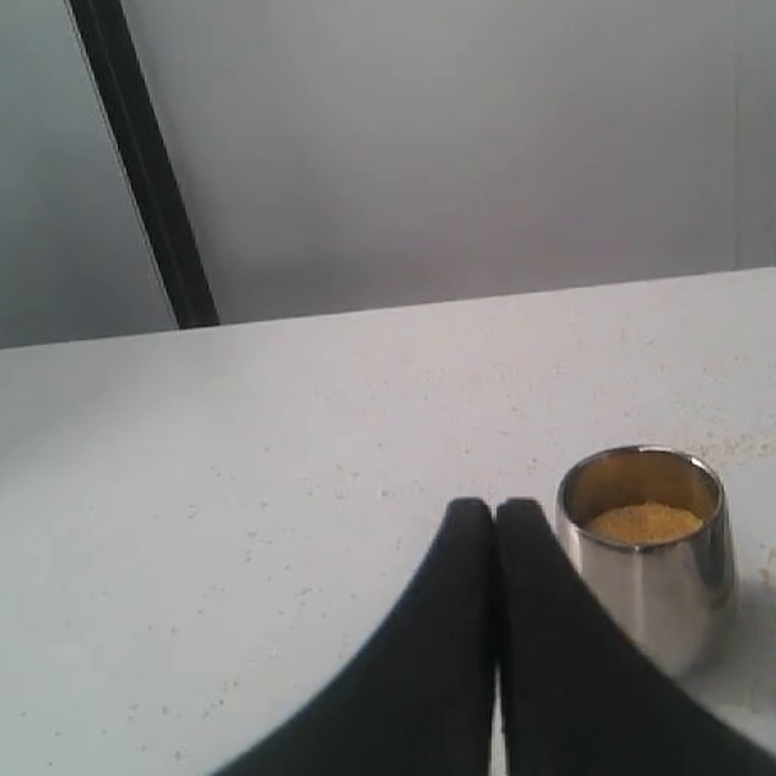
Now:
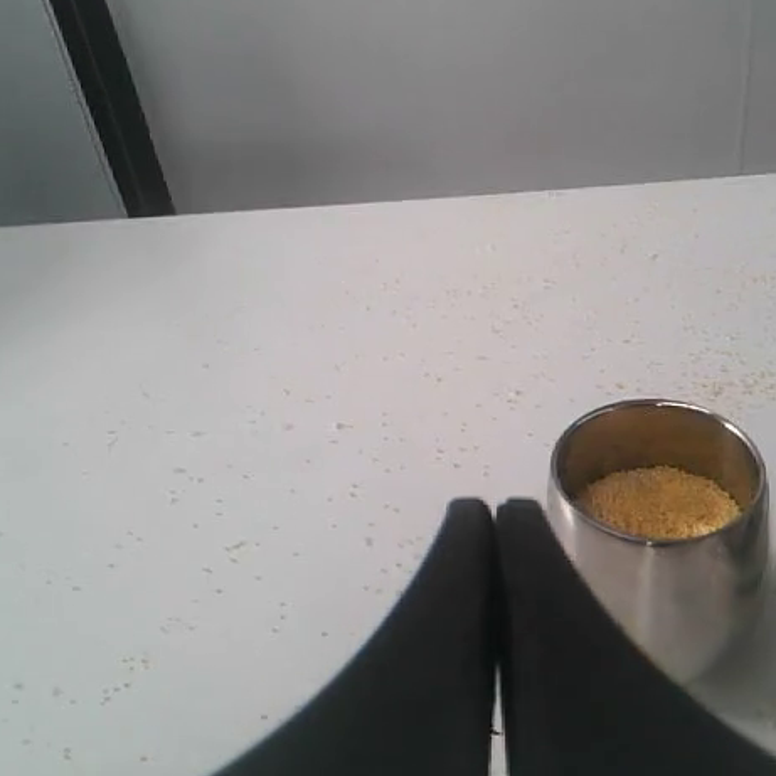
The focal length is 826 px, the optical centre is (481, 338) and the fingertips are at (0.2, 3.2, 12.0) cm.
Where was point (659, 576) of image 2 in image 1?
[646, 578]
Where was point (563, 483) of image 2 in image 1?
[569, 514]
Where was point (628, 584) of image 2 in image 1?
[624, 589]
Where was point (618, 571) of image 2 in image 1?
[615, 578]
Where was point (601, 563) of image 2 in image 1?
[602, 573]
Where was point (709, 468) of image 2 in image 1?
[684, 500]
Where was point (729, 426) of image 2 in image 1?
[695, 461]
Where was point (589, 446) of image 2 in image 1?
[590, 485]
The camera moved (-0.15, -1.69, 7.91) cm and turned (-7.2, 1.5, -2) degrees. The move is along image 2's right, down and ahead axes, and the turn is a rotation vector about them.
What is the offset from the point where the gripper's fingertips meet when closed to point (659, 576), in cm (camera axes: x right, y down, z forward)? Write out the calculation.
Match in image 1: (646, 578)
Lens distortion: small
Without the rotation = (646, 578) rotated by (7.2, -1.5, 2) degrees = (613, 473)
Shift in y = 473 − 576 = -103 px
Pixels from centre = 473 − 338 = 135 px
Depth = (focal length × move down − pixels from centre × move ahead) ÷ shift = (826 × (-1.69) − 135 × 7.91) ÷ (-103) = (-1395.94 − 1067.85) ÷ (-103) = -2463.79 ÷ (-103) = 23.9 cm
Right of the camera = (x − centre x) × depth ÷ focal length = (659 − 481) × 23.9 ÷ 826 = 5.2 cm
Down from the camera = (y − centre y) × depth ÷ focal length = (576 − 338) × 23.9 ÷ 826 = 6.9 cm
Offset = (right, down, depth) − fingertips = (5.2, 6.9, 23.9) − (0.2, 3.2, 12.0) = (5.0, 3.7, 11.9) cm
Between the fingers? no
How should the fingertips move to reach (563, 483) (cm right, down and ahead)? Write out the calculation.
Match in image 1: (569, 514)
Lens distortion: small
Without the rotation = (569, 514) rotated by (7.2, -1.5, 2) degrees = (541, 410)
Shift in y = 410 − 483 = -73 px
Pixels from centre = 410 − 338 = 72 px
Depth = (focal length × move down − pixels from centre × move ahead) ÷ shift = (826 × (-1.69) − 72 × 7.91) ÷ (-73) = (-1395.94 − 569.52) ÷ (-73) = -1965.46 ÷ (-73) = 26.9 cm
Right of the camera = (x − centre x) × depth ÷ focal length = (563 − 481) × 26.9 ÷ 826 = 2.7 cm
Down from the camera = (y − centre y) × depth ÷ focal length = (483 − 338) × 26.9 ÷ 826 = 4.7 cm
Offset = (right, down, depth) − fingertips = (2.7, 4.7, 26.9) − (0.2, 3.2, 12.0) = (2.5, 1.5, 14.9) cm
Between the fingers? no
